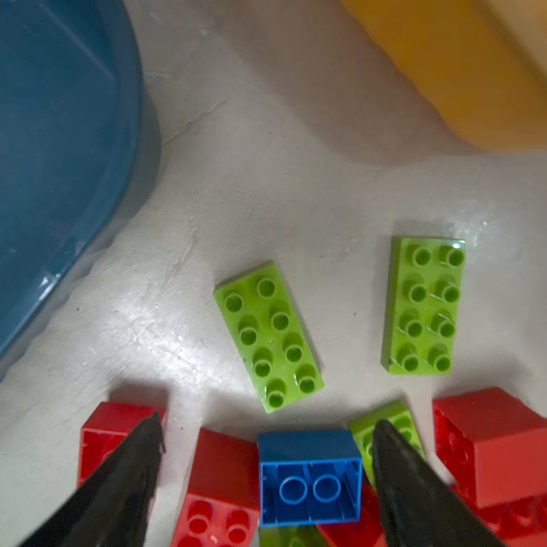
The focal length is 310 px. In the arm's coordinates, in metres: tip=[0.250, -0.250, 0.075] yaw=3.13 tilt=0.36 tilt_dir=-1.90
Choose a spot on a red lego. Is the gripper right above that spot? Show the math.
Red lego: at (220, 511)
Going straight down, the gripper lands at: (258, 369)
Error right in the image ≈ -0.017 m
Error up in the image ≈ -0.050 m
Image right, in the arm's axes = (cos(yaw), sin(yaw)) = (cos(3.13), sin(3.13)) = (-1.000, 0.012)
Image up, in the arm's axes = (-sin(yaw), cos(yaw)) = (-0.012, -1.000)
Move = error right · image right + error up · image up = -0.017 · (-1.000, 0.012) + (-0.050) · (-0.012, -1.000) = (0.018, 0.050) m
Goal = tip + move = (0.250, -0.250) + (0.018, 0.050) = (0.268, -0.200) m
Length of the move = √(0.018² + 0.050²) = 0.053 m
Lined up (within 0.02 m)? 0.053 ≥ 0.02, so no
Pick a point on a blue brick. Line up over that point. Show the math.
Blue brick: at (308, 462)
Going straight down, the gripper lands at: (258, 369)
Error right in the image ≈ 0.022 m
Error up in the image ≈ -0.040 m
Image right, in the arm's axes = (cos(yaw), sin(yaw)) = (cos(3.13), sin(3.13)) = (-1.000, 0.012)
Image up, in the arm's axes = (-sin(yaw), cos(yaw)) = (-0.012, -1.000)
Move = error right · image right + error up · image up = 0.022 · (-1.000, 0.012) + (-0.040) · (-0.012, -1.000) = (-0.022, 0.040) m
Goal = tip + move = (0.250, -0.250) + (-0.022, 0.040) = (0.228, -0.210) m
Length of the move = √((-0.022)² + 0.040²) = 0.046 m
Lined up before moving (within 0.02 m)? 0.046 ≥ 0.02, so no
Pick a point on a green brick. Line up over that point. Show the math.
Green brick: at (254, 302)
Going straight down, the gripper lands at: (258, 369)
Error right in the image ≈ -0.001 m
Error up in the image ≈ 0.028 m
Image right, in the arm's axes = (cos(yaw), sin(yaw)) = (cos(3.13), sin(3.13)) = (-1.000, 0.012)
Image up, in the arm's axes = (-sin(yaw), cos(yaw)) = (-0.012, -1.000)
Move = error right · image right + error up · image up = -0.001 · (-1.000, 0.012) + 0.028 · (-0.012, -1.000) = (0.001, -0.028) m
Goal = tip + move = (0.250, -0.250) + (0.001, -0.028) = (0.251, -0.278) m
Length of the move = √(0.001² + (-0.028)²) = 0.028 m
Lined up before moving (within 0.02 m)? 0.028 ≥ 0.02, so no
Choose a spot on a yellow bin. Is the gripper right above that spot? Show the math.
Yellow bin: at (534, 74)
Going straight down, the gripper lands at: (258, 369)
Error right in the image ≈ 0.073 m
Error up in the image ≈ 0.100 m
Image right, in the arm's axes = (cos(yaw), sin(yaw)) = (cos(3.13), sin(3.13)) = (-1.000, 0.012)
Image up, in the arm's axes = (-sin(yaw), cos(yaw)) = (-0.012, -1.000)
Move = error right · image right + error up · image up = 0.073 · (-1.000, 0.012) + 0.100 · (-0.012, -1.000) = (-0.074, -0.099) m
Goal = tip + move = (0.250, -0.250) + (-0.074, -0.099) = (0.176, -0.349) m
Length of the move = √((-0.074)² + (-0.099)²) = 0.124 m
Lined up (within 0.02 m)? 0.124 ≥ 0.02, so no
